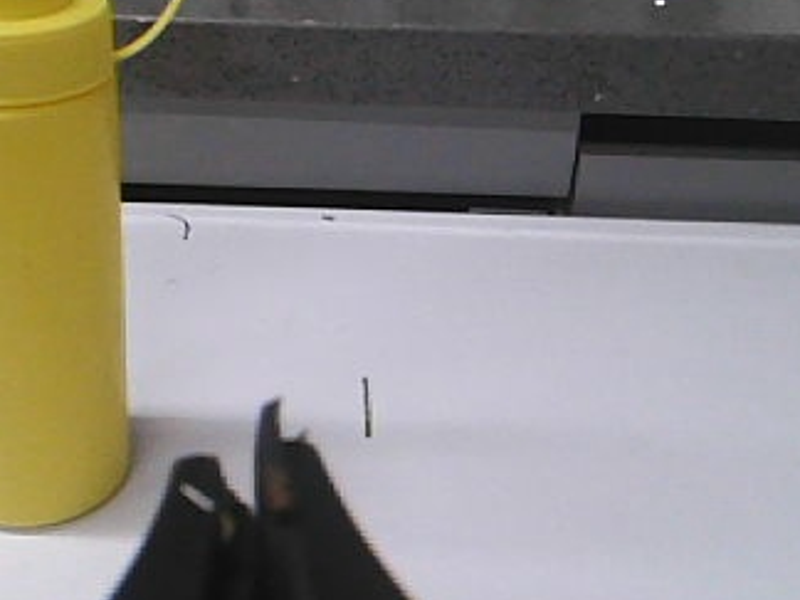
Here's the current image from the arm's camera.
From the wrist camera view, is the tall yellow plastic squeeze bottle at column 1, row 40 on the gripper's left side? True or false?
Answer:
true
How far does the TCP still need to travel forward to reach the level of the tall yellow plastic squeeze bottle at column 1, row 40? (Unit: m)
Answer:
0.214 metres
